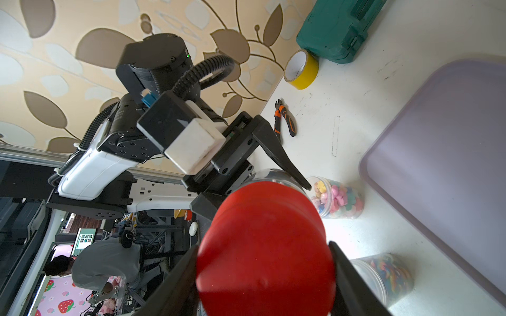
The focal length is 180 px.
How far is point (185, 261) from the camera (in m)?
0.081
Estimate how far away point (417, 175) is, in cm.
27.5
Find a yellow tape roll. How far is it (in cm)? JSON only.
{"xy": [301, 79], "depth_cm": 48.4}
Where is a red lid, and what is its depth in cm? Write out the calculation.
Pixel: (266, 263)
Edges: (199, 248), (328, 248)
Span in the image = 328 - 199 = 129 px
Real span ≈ 6.0 cm
Distance = focal length · real span / span in the image = 180 · 6.0 / 129 = 8.4 cm
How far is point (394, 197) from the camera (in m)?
0.293
